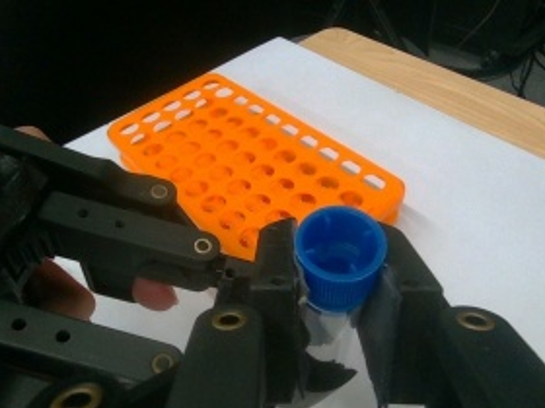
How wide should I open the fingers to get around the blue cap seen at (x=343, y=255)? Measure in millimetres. 17 mm
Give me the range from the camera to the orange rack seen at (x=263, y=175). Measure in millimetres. 318 mm
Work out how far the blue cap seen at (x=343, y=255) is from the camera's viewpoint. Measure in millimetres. 89 mm
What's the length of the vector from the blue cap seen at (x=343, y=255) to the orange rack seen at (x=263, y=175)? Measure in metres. 0.236 m
